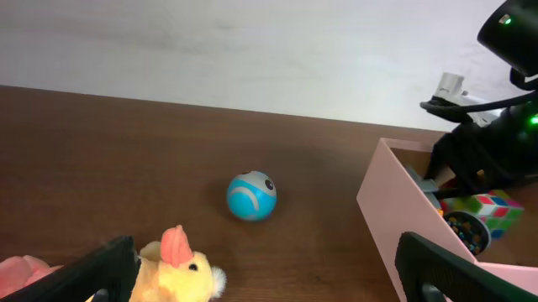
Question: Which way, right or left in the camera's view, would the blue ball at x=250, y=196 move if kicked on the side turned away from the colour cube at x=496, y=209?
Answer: right

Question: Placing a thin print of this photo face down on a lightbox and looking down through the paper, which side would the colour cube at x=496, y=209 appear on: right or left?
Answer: left

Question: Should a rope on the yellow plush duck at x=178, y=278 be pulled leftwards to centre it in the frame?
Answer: no

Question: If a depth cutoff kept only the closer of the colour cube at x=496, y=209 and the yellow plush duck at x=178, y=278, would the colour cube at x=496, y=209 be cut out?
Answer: yes

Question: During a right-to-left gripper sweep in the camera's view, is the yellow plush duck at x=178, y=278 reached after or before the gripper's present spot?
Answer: after

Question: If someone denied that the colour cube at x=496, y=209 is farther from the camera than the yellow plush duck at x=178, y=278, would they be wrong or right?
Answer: wrong

